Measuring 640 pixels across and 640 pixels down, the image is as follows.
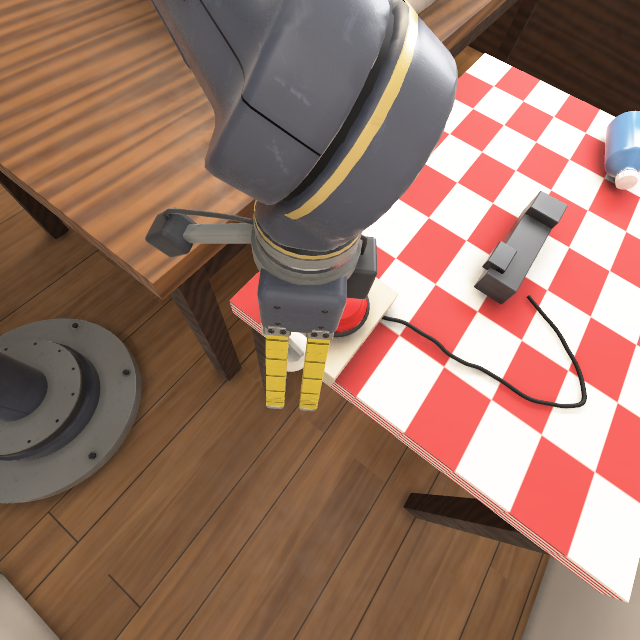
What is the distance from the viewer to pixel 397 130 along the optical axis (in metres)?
0.112

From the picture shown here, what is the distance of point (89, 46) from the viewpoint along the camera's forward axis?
707mm

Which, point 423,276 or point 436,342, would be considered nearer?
point 436,342

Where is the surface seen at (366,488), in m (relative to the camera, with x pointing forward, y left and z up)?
(1.048, -0.142, -0.513)

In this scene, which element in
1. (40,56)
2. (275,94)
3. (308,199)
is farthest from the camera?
(40,56)

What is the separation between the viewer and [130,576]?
0.904 meters

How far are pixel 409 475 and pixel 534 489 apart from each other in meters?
0.705

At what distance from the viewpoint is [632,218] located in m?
0.649

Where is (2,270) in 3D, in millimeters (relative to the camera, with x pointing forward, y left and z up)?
(1232, 1136, 177)

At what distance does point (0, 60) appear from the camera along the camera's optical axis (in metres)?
0.663

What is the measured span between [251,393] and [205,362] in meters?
0.191

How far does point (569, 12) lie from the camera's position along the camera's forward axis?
181.8 centimetres

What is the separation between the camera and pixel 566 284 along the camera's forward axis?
56.7 centimetres

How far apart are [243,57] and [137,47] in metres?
0.855

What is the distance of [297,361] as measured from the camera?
396 millimetres

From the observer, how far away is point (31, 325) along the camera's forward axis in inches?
43.78

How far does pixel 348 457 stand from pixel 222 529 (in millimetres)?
412

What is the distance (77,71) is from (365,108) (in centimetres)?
85.3

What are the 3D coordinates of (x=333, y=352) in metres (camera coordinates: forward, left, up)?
(0.440, -0.017, -0.041)

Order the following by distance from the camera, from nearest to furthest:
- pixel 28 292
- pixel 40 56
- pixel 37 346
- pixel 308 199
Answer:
pixel 308 199
pixel 40 56
pixel 37 346
pixel 28 292

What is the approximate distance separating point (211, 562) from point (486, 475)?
0.850 metres

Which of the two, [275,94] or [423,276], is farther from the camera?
[423,276]

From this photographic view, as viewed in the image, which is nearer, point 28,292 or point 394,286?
point 394,286
